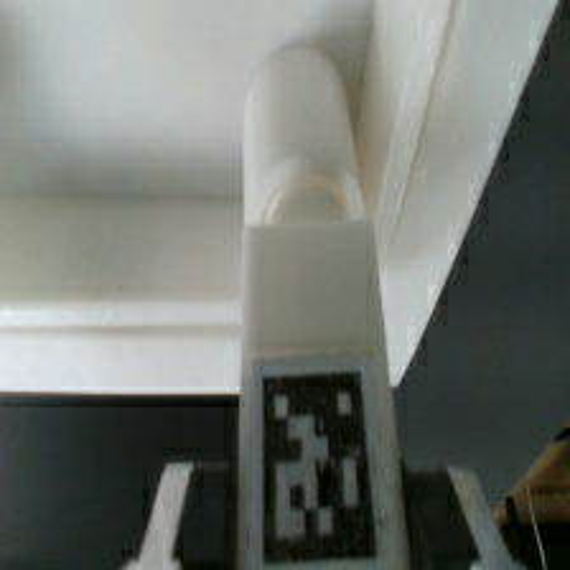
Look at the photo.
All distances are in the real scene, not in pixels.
How far is the point at [321, 118] away from the point at [360, 276]? 3.6 centimetres.
The point at [237, 306] — depth? 12.6 centimetres.
Depth to the point at [321, 118], please. 10.6 centimetres.
The point at [113, 39] further away than the point at [431, 377]? No.
How far back from the lens is the point at [352, 258]? 8.1 centimetres.
distance from camera to the point at [360, 276]? 8.0 centimetres.
